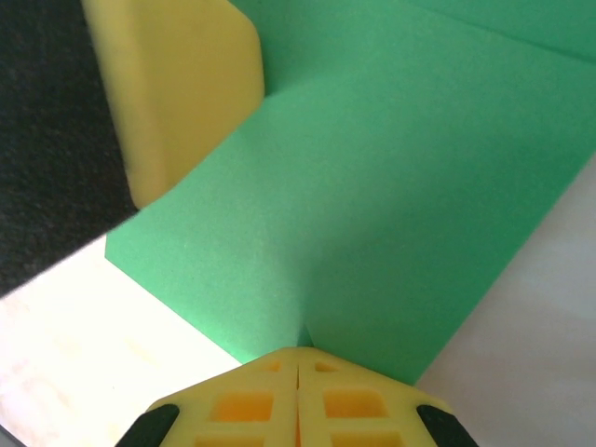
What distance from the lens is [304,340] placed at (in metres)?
0.090

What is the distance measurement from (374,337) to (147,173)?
0.060 m

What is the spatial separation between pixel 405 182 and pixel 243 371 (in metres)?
0.050

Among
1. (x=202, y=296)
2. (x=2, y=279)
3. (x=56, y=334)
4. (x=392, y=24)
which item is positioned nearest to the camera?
(x=2, y=279)

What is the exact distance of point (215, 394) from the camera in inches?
2.67

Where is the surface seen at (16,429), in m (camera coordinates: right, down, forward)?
(-0.167, 0.120, 0.215)

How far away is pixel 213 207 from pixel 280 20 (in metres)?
0.045

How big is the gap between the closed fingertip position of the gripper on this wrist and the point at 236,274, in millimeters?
29

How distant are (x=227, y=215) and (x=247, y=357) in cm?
4.0

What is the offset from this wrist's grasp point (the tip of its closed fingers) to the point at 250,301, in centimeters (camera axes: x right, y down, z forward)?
(-1.3, -1.6, 0.1)

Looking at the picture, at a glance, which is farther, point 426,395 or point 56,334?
point 56,334

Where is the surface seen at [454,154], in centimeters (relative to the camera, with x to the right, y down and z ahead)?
(2.7, -1.3, 6.2)

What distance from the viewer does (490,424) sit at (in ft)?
0.244

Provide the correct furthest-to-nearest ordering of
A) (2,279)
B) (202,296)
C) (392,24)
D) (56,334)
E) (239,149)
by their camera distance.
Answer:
1. (56,334)
2. (202,296)
3. (239,149)
4. (392,24)
5. (2,279)

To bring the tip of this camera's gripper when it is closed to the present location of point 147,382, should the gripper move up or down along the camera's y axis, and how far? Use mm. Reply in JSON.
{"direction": "down", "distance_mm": 21}

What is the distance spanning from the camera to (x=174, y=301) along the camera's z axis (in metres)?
0.110

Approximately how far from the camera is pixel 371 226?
73 mm

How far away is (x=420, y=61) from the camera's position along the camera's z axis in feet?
0.199

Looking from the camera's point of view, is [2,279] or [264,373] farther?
[264,373]

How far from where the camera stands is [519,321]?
0.217 ft

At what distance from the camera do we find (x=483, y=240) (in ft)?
0.211

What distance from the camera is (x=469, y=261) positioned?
0.066m

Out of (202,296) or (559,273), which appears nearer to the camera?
(559,273)

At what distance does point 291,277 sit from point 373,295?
2.0 centimetres

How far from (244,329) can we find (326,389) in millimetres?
36

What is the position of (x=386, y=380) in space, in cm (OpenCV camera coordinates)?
(1.7, 3.0, 7.2)

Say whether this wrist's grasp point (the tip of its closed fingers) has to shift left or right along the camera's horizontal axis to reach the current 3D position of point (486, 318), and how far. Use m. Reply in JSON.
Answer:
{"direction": "right", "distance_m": 0.035}
